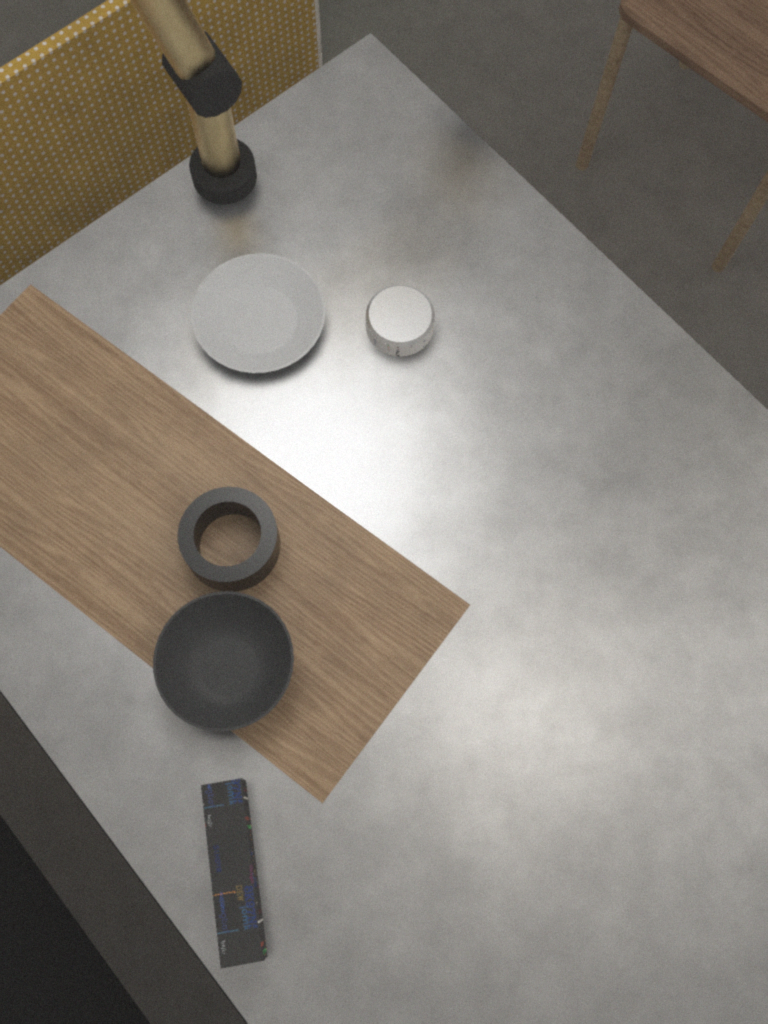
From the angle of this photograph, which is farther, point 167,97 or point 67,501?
point 167,97

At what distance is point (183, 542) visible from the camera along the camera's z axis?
113.5cm

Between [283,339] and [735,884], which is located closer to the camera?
[735,884]

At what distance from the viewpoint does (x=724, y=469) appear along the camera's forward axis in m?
1.223

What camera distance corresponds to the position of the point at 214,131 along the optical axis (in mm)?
1216

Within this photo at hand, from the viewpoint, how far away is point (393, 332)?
1235mm

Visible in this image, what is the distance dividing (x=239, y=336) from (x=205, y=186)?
8.10 inches

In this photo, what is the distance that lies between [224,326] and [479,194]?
381mm

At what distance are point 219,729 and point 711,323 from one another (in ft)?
4.991

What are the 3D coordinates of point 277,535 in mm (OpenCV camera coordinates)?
(-120, 26, 1145)

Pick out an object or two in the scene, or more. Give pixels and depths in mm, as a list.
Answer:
- box [233, 873]: 1036 mm

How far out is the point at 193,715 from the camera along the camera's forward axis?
3.591ft

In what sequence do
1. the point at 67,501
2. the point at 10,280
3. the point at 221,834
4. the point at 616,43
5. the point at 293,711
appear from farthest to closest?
1. the point at 616,43
2. the point at 10,280
3. the point at 67,501
4. the point at 293,711
5. the point at 221,834

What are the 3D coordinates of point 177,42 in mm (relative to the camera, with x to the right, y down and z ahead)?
(-216, -492, 1066)

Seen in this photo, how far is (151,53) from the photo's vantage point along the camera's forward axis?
4.481 ft

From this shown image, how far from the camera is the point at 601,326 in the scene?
128.0 centimetres

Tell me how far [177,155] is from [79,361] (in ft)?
1.577

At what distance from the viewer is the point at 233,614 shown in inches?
44.95
